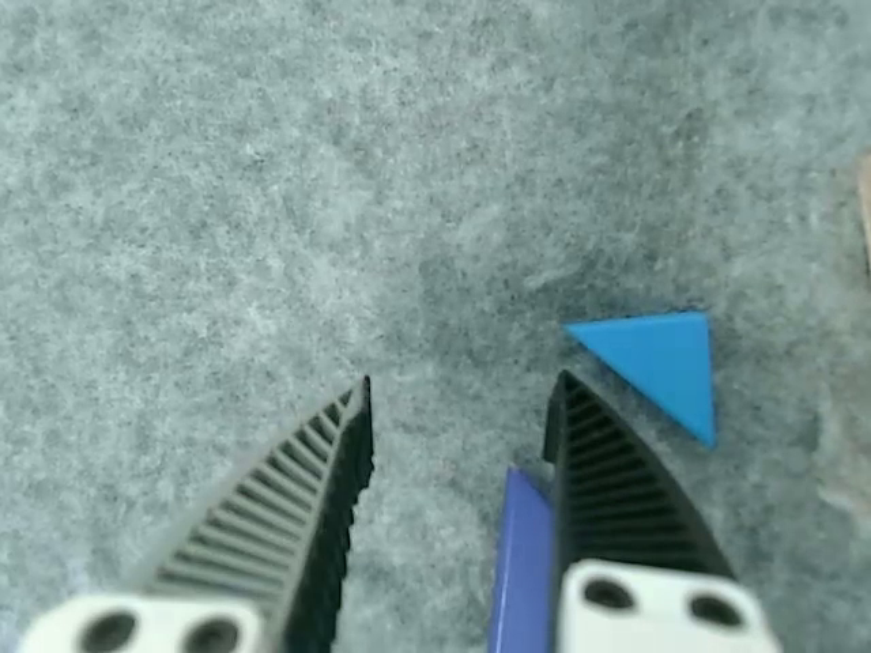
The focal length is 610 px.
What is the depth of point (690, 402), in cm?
14.8
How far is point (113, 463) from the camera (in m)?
0.17
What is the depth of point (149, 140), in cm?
16.5
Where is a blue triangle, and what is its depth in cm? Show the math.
Location: (660, 353)
Opposite edges: (637, 388), (698, 313)
Apparent span = √((698 − 637)² + (388 − 313)²) = 97 px
Real span ≈ 2.3 cm
Depth = focal length × real span ÷ apparent span = 610 × 2.3 ÷ 97 = 14.5 cm
